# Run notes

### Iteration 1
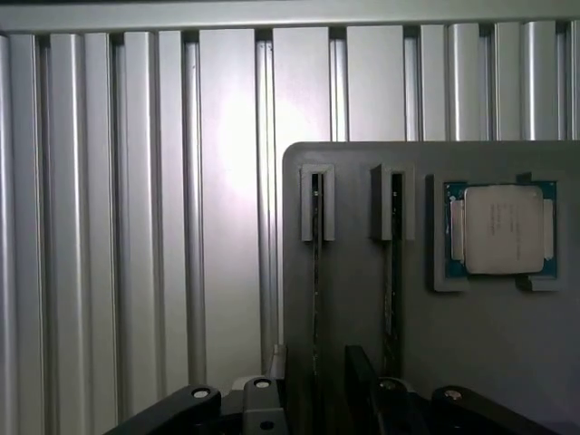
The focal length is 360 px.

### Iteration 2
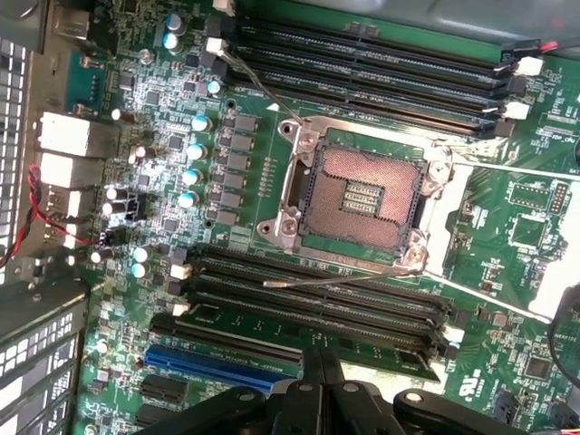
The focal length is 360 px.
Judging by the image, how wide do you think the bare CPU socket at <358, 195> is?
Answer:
2.3 inches
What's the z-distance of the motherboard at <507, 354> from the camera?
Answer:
8.0 inches
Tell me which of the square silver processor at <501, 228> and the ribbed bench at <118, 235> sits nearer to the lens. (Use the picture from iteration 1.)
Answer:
the square silver processor
